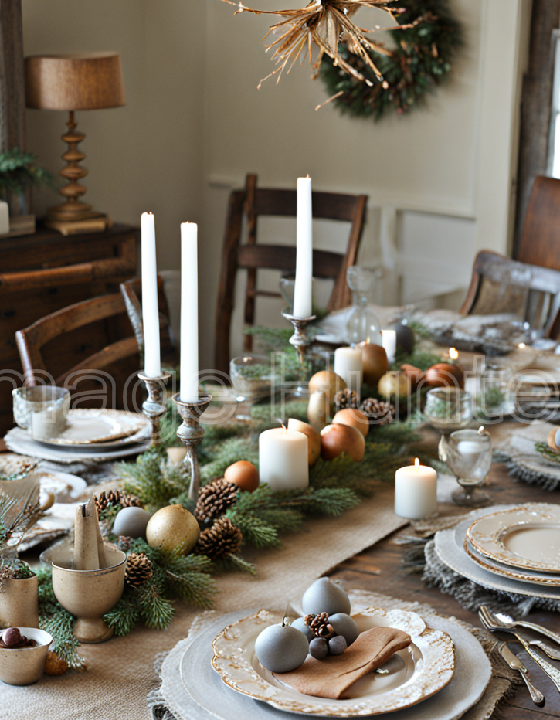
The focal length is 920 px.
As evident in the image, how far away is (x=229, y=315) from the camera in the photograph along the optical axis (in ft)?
11.1

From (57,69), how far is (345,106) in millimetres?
1200

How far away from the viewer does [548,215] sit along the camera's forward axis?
8.92ft

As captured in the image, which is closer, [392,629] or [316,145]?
[392,629]

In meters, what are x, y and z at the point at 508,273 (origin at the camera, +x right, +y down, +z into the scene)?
(0.61, -0.23, 2.46)

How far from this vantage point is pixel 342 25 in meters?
1.48

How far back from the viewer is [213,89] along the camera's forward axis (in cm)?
412

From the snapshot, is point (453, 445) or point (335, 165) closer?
point (453, 445)

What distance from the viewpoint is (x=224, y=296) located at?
10.9 feet

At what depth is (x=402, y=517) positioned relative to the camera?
1.36 meters

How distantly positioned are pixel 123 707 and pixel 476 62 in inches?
117

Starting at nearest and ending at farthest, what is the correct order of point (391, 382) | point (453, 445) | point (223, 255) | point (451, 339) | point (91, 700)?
point (91, 700), point (453, 445), point (391, 382), point (451, 339), point (223, 255)

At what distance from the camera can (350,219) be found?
3125 mm

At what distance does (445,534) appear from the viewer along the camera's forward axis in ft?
4.09

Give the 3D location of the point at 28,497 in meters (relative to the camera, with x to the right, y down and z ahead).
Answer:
(-0.30, 0.16, 1.10)

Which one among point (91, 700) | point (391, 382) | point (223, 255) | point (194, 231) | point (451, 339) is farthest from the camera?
point (223, 255)

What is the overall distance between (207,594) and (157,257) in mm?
3127

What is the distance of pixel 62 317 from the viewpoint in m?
1.97

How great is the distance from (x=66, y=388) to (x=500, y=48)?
91.0 inches

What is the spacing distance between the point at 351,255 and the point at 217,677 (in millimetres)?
2296

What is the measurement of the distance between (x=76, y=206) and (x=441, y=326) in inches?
60.9

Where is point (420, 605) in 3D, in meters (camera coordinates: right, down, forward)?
(0.17, 0.29, 1.07)

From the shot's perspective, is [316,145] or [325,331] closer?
[325,331]
